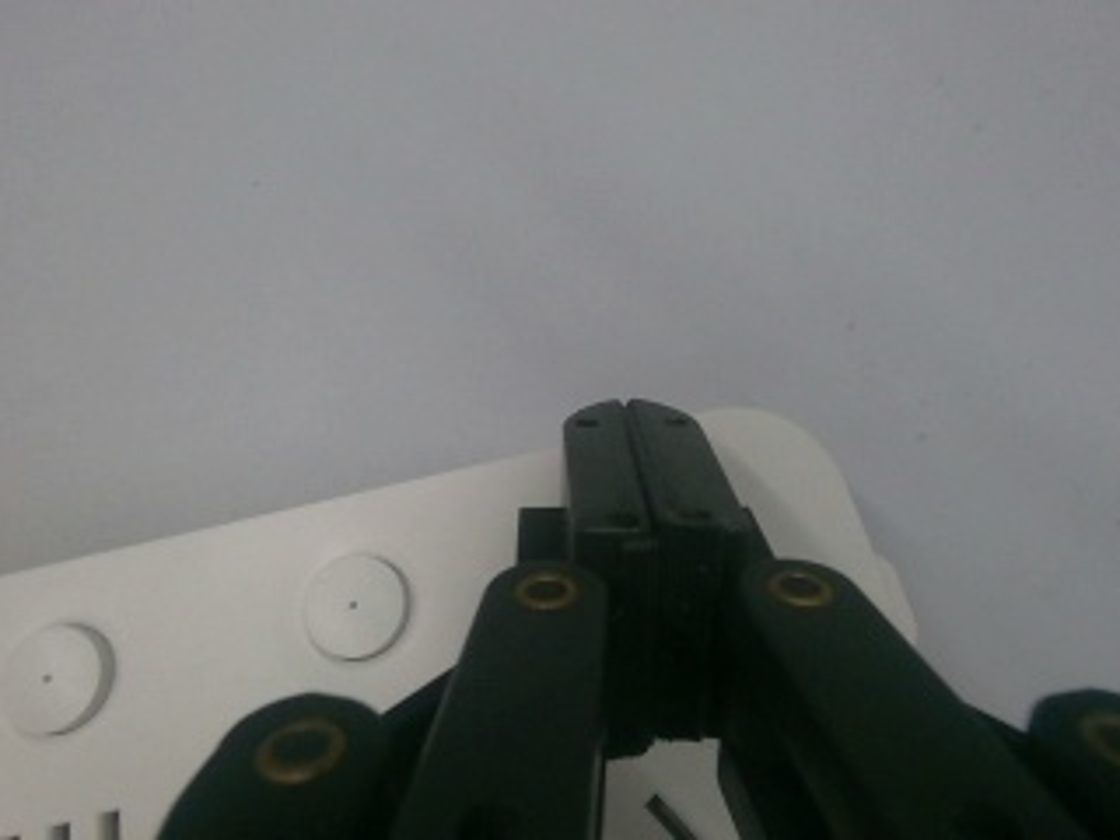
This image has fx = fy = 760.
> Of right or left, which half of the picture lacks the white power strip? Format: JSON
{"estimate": "right"}
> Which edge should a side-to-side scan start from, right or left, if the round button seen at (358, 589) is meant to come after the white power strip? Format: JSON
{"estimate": "left"}
